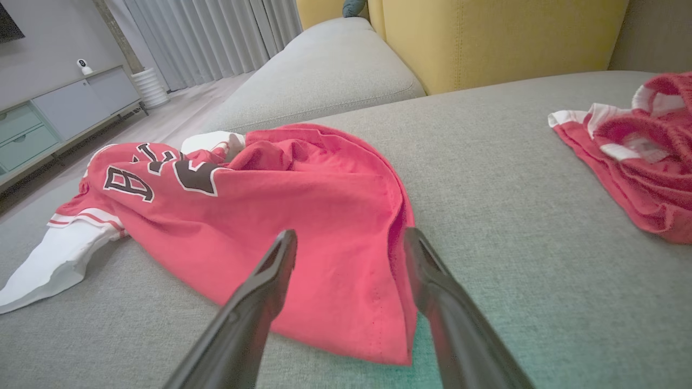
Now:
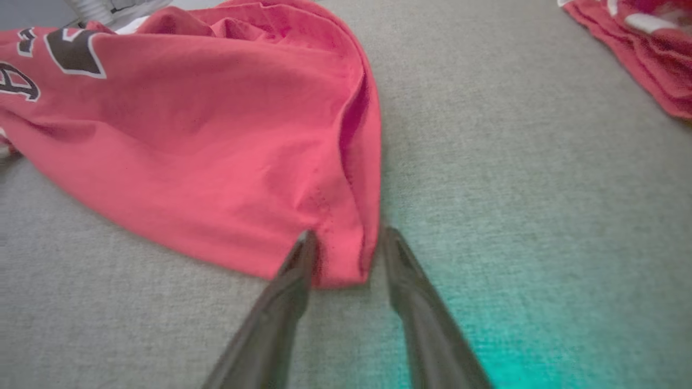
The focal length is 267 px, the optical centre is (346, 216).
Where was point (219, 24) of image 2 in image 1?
[287, 144]
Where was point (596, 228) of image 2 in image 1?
[581, 322]
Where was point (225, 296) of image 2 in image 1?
[305, 367]
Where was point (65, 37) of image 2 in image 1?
[190, 167]
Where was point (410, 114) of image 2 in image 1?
[435, 225]
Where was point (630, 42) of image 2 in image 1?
[606, 165]
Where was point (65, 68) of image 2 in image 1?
[186, 187]
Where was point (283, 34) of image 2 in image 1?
[334, 152]
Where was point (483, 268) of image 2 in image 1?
hidden
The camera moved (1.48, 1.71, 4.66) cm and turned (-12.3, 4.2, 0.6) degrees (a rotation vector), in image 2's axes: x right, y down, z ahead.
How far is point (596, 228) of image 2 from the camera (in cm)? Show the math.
In image 1: (581, 322)
Lens distortion: too large to triangulate
Estimated depth ≈ 9.0 cm
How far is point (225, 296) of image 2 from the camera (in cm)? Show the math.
In image 1: (305, 367)
Lens distortion: small
Without the rotation = (305, 367) rotated by (12.3, -4.2, -0.6) degrees = (290, 300)
Disparity in x = 290 − 225 = 65 px
Pixels from centre = 290 − 346 = -56 px
Depth = (focal length × move right − pixels from centre × move ahead) ÷ disparity = (267 × 1.48 − (-56) × 4.66) ÷ 65 = (395.16 − (-260.96)) ÷ 65 = 656.12 ÷ 65 = 10.1 cm
